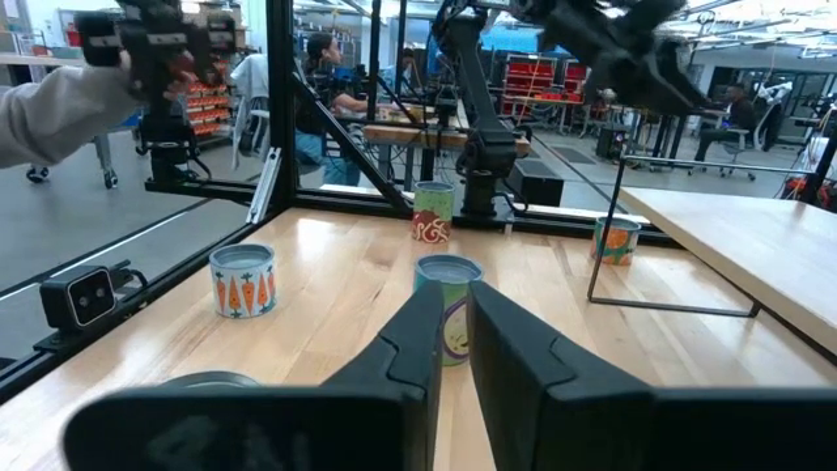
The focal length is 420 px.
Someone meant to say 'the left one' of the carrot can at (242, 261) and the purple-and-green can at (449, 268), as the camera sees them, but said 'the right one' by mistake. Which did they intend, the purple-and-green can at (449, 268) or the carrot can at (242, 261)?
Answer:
the carrot can
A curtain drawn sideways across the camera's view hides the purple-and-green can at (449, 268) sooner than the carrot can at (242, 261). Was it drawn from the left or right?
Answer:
right
